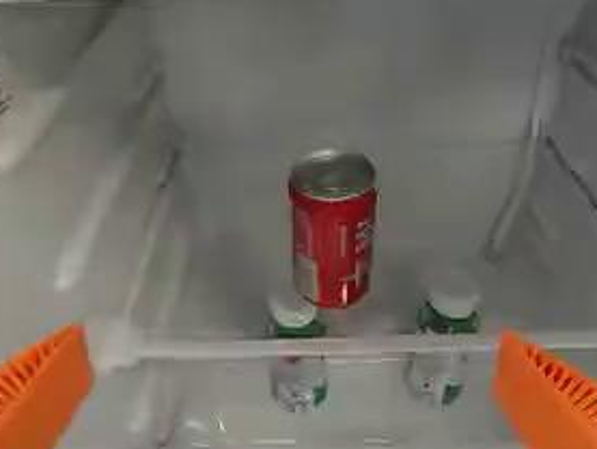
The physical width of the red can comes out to 5.3 cm.
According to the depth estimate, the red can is 32.3 cm from the camera.
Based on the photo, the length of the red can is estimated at 11.2 cm.
